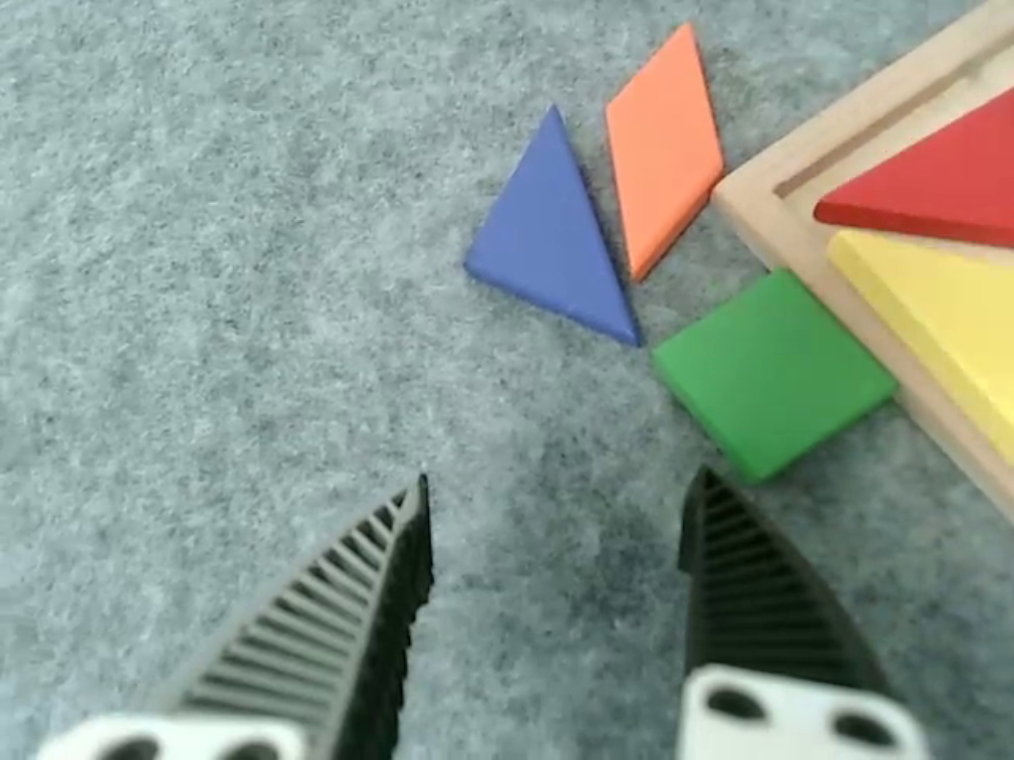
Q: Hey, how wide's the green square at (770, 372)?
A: 3.6 centimeters.
